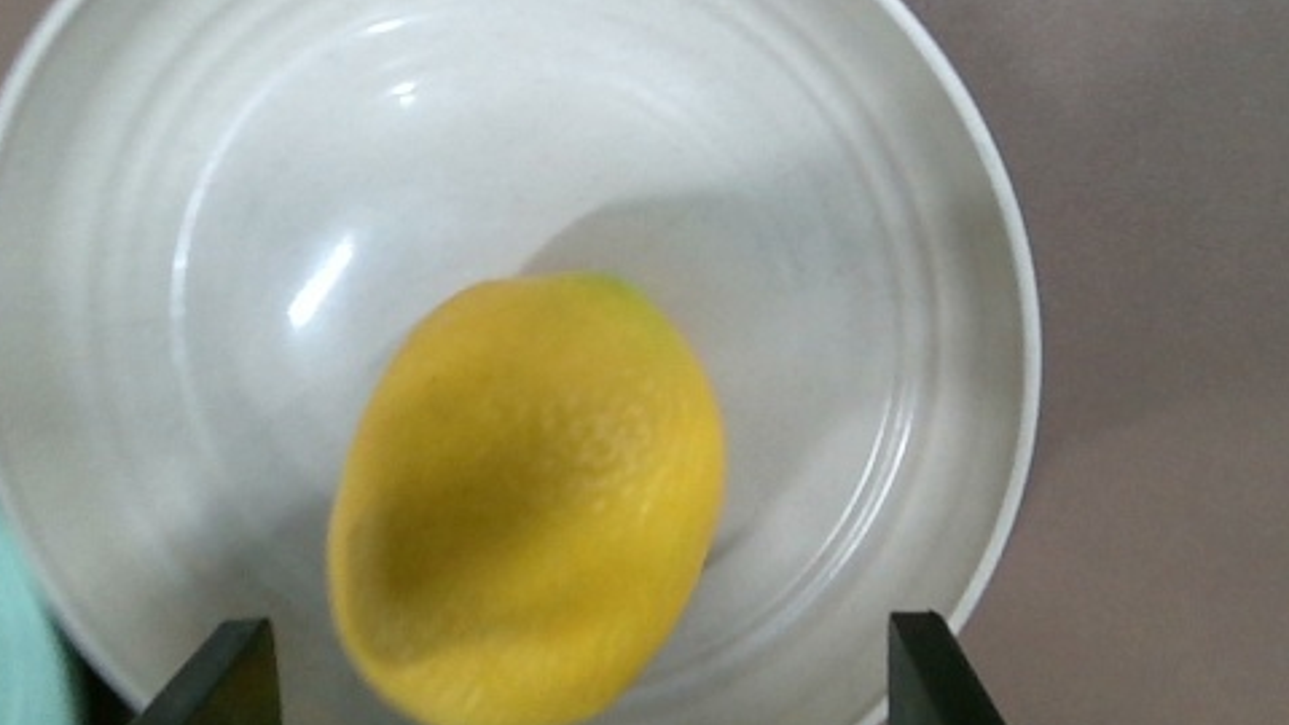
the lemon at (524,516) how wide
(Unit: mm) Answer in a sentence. A gripper closing on the lemon at (524,516) needs an opening of about 58 mm.
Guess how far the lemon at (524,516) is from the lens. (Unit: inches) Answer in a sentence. The distance between the lens and the lemon at (524,516) is 5.9 in.
